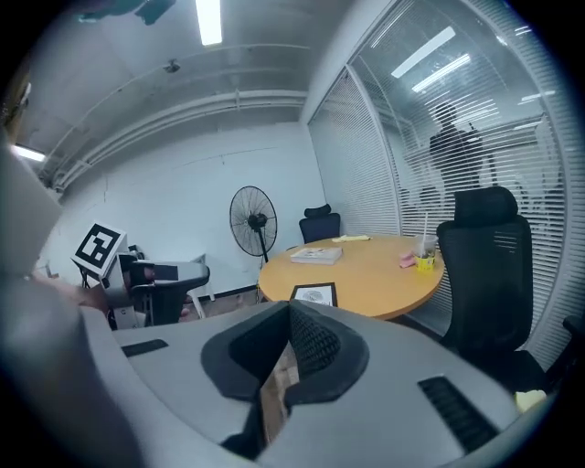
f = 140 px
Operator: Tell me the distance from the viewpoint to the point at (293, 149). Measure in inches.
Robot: 79.8
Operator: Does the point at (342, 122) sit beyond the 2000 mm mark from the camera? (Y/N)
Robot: N
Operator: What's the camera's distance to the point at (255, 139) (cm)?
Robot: 192.0
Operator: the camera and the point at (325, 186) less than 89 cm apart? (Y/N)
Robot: N
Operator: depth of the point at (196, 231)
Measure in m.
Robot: 1.799
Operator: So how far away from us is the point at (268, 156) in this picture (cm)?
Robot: 196.3
